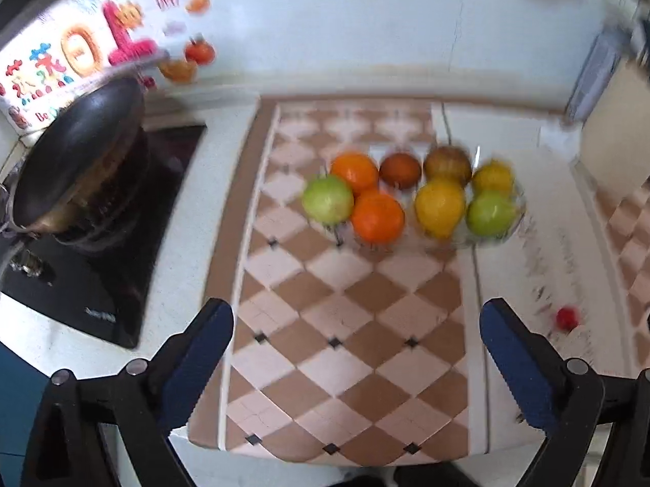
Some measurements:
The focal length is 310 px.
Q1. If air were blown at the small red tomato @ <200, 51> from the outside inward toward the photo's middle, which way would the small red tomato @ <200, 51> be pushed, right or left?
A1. Right.

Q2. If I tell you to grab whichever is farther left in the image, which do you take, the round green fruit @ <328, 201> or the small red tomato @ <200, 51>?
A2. The small red tomato.

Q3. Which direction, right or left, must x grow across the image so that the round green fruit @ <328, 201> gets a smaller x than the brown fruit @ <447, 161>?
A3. Right.

